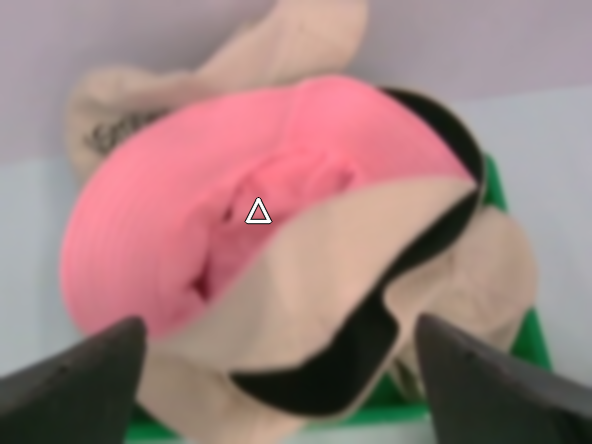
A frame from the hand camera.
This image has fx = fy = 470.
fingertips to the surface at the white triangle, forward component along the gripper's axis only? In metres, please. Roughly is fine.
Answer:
0.19 metres.
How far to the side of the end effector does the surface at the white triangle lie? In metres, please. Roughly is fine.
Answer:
Left 0.02 metres.
